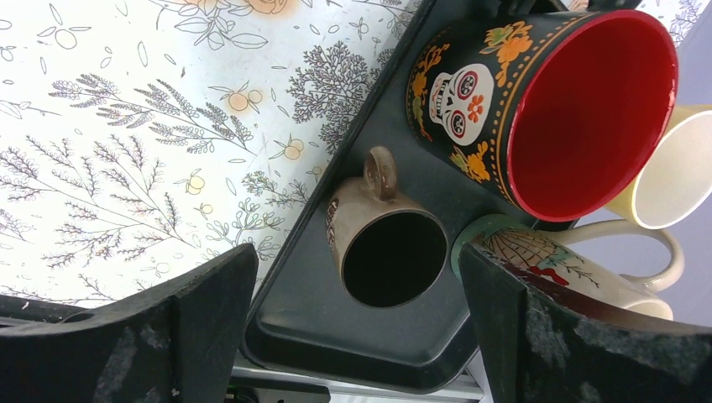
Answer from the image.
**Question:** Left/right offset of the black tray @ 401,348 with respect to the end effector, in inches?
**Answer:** Just about 1.7 in right.

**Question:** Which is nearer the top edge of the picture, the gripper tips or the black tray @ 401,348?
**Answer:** The gripper tips are closer to the top edge than the black tray @ 401,348.

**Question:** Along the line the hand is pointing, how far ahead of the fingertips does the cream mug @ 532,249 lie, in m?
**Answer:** 0.066 m along the approach axis.

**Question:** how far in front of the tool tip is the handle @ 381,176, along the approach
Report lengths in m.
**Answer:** 0.058 m or so.

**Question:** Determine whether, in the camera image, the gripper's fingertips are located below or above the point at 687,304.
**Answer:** In the camera image, the gripper's fingertips are above the point at 687,304.

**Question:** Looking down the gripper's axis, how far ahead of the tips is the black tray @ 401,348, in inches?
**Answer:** Roughly 1.8 in ahead of the tips.

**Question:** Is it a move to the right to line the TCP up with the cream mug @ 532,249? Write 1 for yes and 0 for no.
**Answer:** 1

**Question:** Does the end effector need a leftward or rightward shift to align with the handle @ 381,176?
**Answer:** Right!

